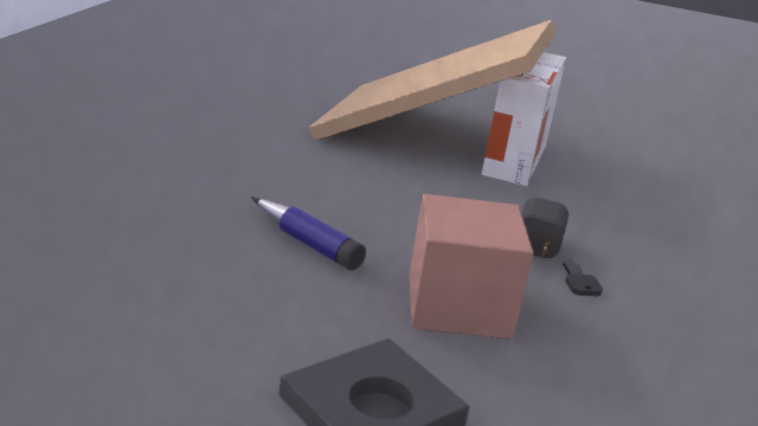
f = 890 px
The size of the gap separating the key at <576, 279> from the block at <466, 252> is 4cm.
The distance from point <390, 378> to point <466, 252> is 7cm.
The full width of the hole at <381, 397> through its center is 3cm.
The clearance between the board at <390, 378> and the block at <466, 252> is 3cm.
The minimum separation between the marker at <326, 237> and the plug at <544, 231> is 9cm.
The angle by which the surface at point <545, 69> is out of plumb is 90 degrees.
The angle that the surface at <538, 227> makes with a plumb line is 0 degrees.
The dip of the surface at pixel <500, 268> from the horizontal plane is 90 degrees.
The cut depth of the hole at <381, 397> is 1cm.
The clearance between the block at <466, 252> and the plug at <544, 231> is 3cm.
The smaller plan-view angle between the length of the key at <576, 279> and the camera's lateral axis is 82 degrees.
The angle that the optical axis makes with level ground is 27 degrees.
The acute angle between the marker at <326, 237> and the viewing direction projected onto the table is 52 degrees.
